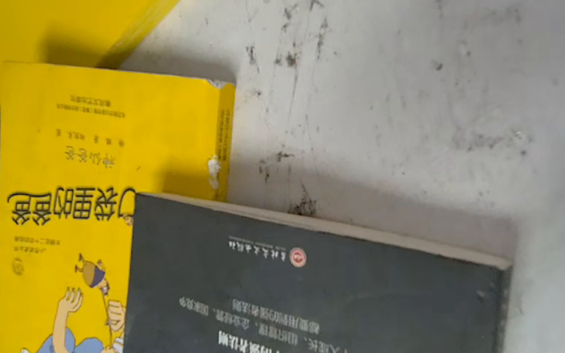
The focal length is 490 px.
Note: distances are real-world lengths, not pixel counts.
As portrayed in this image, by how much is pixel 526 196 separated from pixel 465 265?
26 mm

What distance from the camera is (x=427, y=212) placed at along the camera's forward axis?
6.34 inches

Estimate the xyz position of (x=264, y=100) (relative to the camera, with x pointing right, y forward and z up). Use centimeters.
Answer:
(-0.8, 20.3, 2.9)

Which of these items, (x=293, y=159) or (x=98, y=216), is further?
(x=98, y=216)

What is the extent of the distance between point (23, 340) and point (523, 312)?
0.259m

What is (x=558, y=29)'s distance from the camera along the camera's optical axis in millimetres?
136

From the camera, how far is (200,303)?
0.637 feet

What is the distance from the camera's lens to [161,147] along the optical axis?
0.727ft

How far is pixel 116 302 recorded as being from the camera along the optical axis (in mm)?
244

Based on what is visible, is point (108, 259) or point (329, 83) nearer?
point (329, 83)

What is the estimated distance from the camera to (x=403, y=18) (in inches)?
6.44

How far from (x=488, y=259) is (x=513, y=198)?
19 mm

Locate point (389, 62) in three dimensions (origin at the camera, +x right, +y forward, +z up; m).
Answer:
(0.036, 0.167, 0.036)

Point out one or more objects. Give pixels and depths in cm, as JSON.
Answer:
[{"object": "wolf book", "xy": [311, 345], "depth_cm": 16.9}]

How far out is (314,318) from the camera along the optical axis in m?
0.168

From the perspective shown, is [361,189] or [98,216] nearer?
[361,189]

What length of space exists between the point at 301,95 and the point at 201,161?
52mm

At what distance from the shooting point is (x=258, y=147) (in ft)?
0.676
